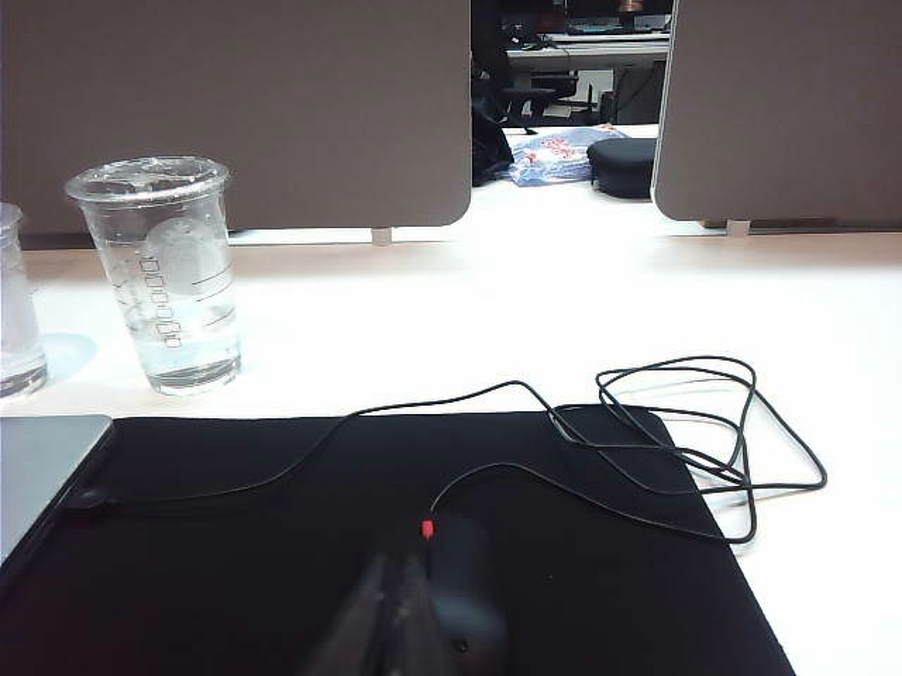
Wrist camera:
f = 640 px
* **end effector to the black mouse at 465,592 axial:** 11.6 cm
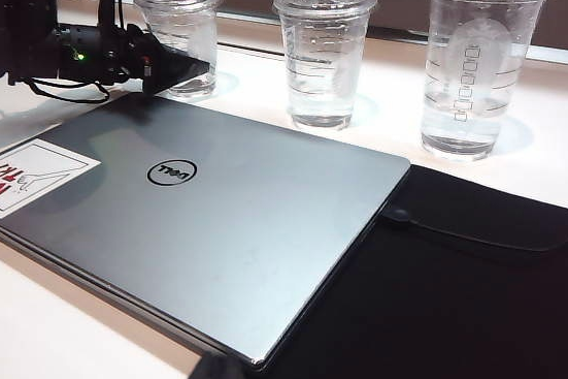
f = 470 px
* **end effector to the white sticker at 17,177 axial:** 26.3 cm
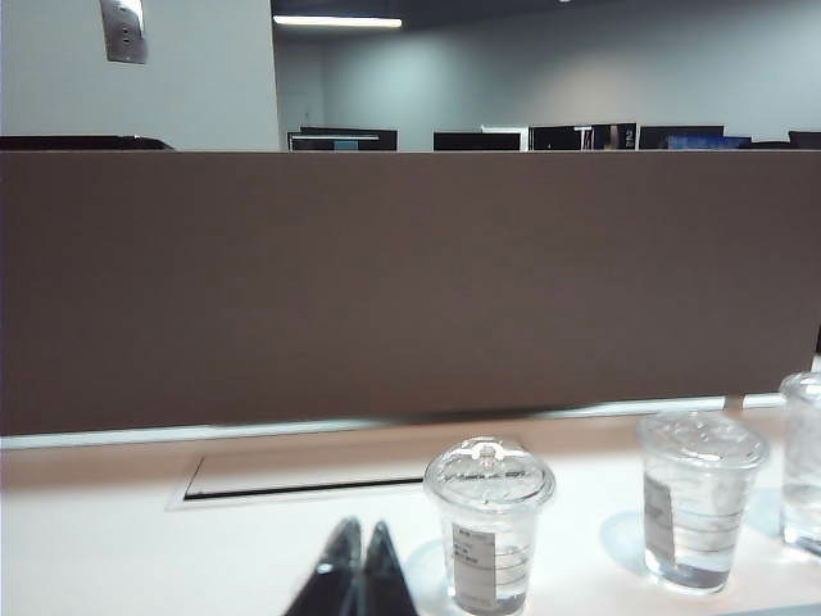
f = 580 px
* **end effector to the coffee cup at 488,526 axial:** 21.7 cm
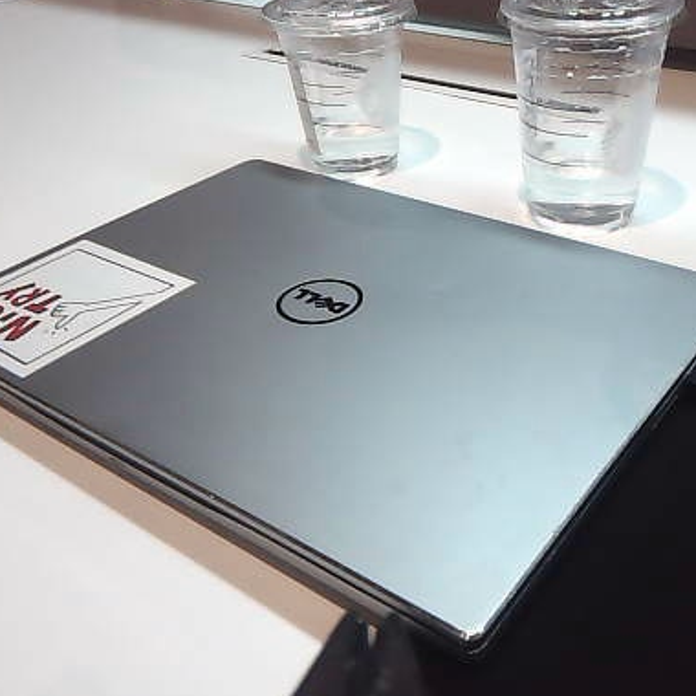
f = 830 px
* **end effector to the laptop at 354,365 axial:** 21.7 cm
